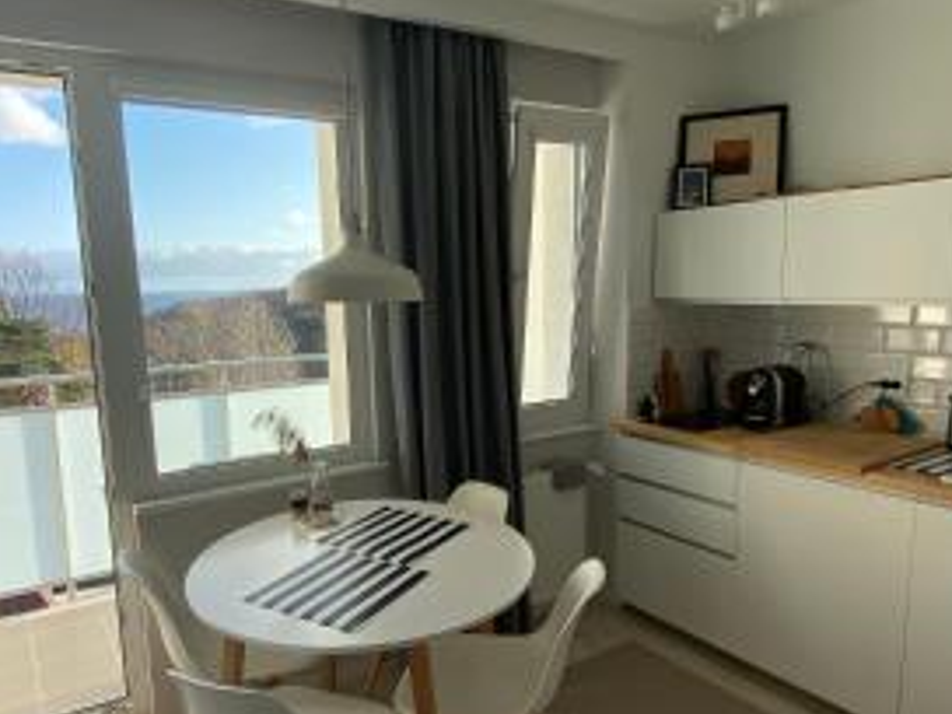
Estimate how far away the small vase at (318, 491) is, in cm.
222.9
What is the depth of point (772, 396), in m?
2.916
